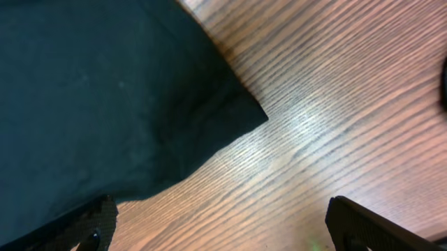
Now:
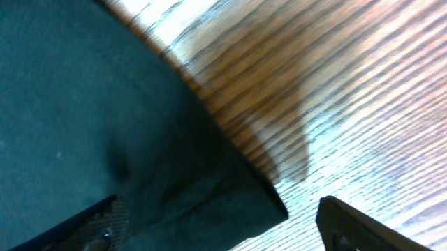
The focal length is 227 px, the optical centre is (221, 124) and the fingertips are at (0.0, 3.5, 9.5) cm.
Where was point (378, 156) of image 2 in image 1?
[326, 83]
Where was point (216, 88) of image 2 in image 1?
[224, 37]
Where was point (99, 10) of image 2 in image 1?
out of view
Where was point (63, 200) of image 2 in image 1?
[122, 118]
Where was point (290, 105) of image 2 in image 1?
[269, 49]
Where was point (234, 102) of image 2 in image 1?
[235, 47]
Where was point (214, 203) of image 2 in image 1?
[223, 109]
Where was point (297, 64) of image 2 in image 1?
[274, 21]
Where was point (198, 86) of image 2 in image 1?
[212, 36]
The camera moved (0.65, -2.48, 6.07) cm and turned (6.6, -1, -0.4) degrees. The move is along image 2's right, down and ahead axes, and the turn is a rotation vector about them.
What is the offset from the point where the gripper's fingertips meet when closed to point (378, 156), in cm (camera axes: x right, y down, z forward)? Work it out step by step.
In image 1: (326, 83)
Lens distortion: small
Without the rotation = (326, 83) rotated by (-6.6, 1, 0.4) degrees = (330, 110)
Shift in x = 330 - 378 = -48 px
Pixels from centre = 330 - 221 = 109 px
Depth = (focal length · move right - pixels from centre · move ahead) / shift = (227 · 0.65 - 109 · 6.07) / (-48) = (147.55 - 661.63) / (-48) = -514.08 / (-48) = 10.7 cm
Right of the camera = (x - centre x) · depth / focal length = (378 - 221) · 10.7 / 227 = 7.4 cm
Down from the camera = (y - centre y) · depth / focal length = (156 - 124) · 10.7 / 227 = 1.5 cm
Offset = (right, down, depth) - fingertips = (7.4, 1.5, 10.7) - (0.0, 3.5, 9.5) = (7.4, -2.0, 1.2) cm
Would the fingertips close on that exact spot? no
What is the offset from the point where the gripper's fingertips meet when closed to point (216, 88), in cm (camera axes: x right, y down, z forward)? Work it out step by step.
In image 1: (224, 37)
Lens distortion: small, but the parallax is too slight for a reliable depth
Depth ≈ 9.3 cm
Right of the camera = (x - centre x) · depth / focal length = (216 - 221) · 9.3 / 227 = -0.2 cm
Down from the camera = (y - centre y) · depth / focal length = (88 - 124) · 9.3 / 227 = -1.5 cm
Offset = (right, down, depth) - fingertips = (-0.2, -1.5, 9.3) - (0.0, 3.5, 9.5) = (-0.2, -5.0, -0.2) cm
Would the fingertips close on that exact spot? no
